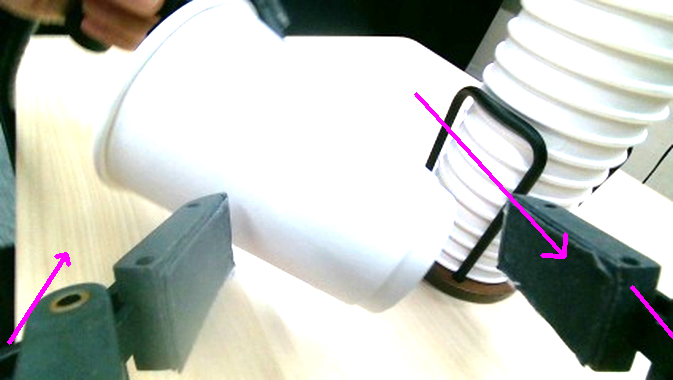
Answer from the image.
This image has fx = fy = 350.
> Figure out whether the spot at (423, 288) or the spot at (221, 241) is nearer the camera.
spot at (221, 241)
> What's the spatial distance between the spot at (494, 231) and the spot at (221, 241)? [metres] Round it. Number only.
0.17
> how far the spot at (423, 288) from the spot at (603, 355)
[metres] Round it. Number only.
0.18
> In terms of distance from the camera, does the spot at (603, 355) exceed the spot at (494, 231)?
No
